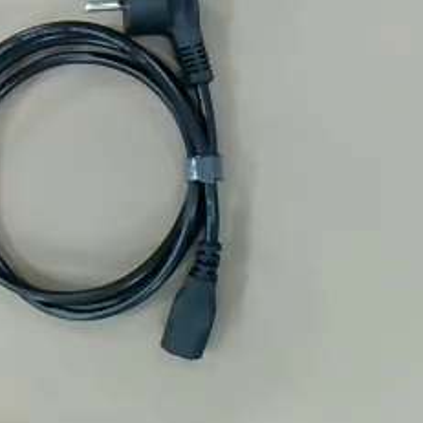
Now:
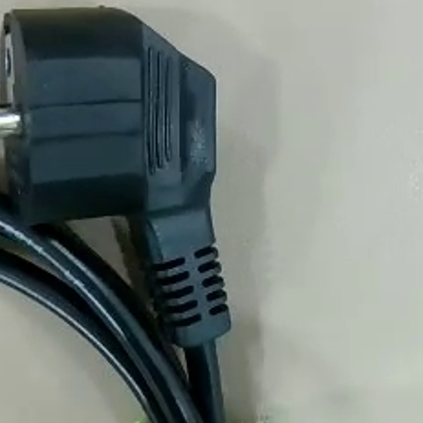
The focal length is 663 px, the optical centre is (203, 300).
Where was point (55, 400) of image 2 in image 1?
[137, 134]
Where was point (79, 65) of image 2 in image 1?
out of view
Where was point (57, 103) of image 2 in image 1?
out of view
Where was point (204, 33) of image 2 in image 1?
out of view
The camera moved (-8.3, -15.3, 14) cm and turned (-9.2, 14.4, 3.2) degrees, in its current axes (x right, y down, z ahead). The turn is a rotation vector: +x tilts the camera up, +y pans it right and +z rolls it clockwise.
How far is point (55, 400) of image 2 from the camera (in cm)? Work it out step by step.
Match in image 1: (137, 134)
Lens distortion: small
With the camera's turn undone = (137, 134) rotated by (9.2, -14.4, -3.2) degrees = (-63, 9)
Disparity in y = 9 - 400 = -391 px
Pixels from centre = 9 - 300 = -291 px
Depth = (focal length * move down - pixels from centre * move ahead) / disparity = (663 * (-15.3) - (-291) * 14) / (-391) = (-10143.9 - (-4074)) / (-391) = -6069.9 / (-391) = 15.5 cm
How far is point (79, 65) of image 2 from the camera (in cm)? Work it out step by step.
Match in image 1: out of view, so can't triangulate
Depth ≈ 9.5 cm
